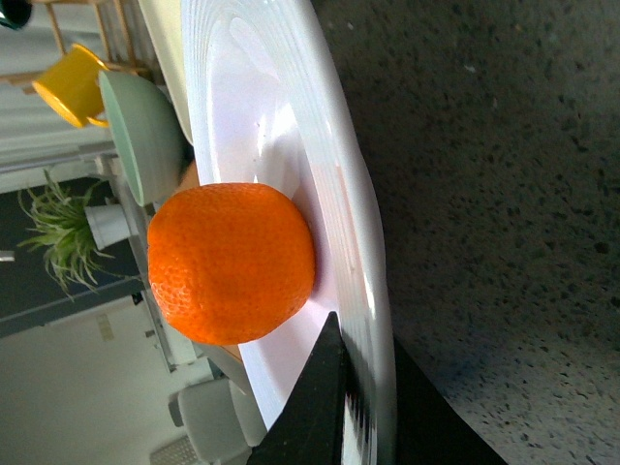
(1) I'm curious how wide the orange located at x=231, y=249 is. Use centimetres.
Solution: My estimate is 6 cm.
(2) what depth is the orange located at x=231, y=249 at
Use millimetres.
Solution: Roughly 143 mm from the viewpoint.
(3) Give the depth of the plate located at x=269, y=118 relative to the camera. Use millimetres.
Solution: Roughly 169 mm.
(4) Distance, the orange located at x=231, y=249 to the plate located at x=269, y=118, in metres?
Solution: Straight line: 0.06 m.
